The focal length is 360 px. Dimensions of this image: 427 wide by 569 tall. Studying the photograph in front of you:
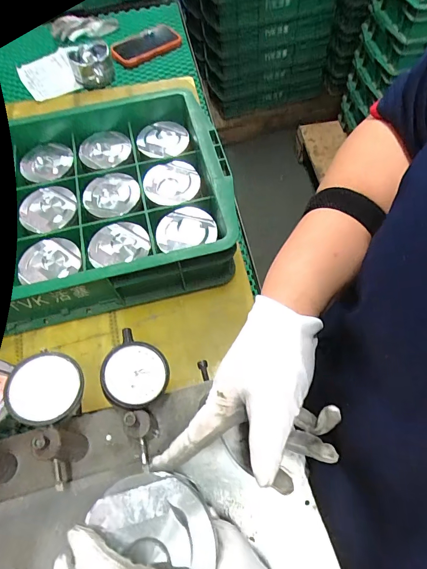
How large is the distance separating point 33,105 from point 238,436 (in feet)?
2.83

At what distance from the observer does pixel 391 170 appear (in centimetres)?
27.3

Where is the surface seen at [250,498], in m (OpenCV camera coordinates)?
(0.028, 0.162, 0.271)

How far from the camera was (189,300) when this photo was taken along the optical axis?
518 millimetres

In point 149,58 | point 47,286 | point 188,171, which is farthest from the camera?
point 149,58

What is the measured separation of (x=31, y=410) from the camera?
0.27m

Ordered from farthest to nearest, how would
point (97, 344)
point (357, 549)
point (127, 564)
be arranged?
point (97, 344) → point (357, 549) → point (127, 564)

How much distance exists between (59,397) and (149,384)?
0.07m

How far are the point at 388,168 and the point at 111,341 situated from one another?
396 mm

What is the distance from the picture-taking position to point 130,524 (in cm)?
22.1

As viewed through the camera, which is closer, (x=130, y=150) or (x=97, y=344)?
(x=97, y=344)

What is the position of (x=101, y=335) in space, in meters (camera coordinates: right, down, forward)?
(-0.159, 0.072, 0.506)

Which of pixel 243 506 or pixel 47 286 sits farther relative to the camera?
pixel 47 286

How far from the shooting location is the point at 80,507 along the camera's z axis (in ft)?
0.90

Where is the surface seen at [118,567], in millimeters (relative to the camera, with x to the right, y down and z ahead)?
(-51, 152, 191)

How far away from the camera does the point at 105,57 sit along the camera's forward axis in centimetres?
83.1

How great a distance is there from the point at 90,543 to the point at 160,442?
0.10 meters

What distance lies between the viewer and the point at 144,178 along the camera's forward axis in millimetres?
550

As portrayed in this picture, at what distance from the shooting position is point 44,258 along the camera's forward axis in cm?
48.8

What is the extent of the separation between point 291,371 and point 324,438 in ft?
0.27

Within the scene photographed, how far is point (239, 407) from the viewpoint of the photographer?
0.805 ft

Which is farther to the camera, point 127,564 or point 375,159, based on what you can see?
point 375,159

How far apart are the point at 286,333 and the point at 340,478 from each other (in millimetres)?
112
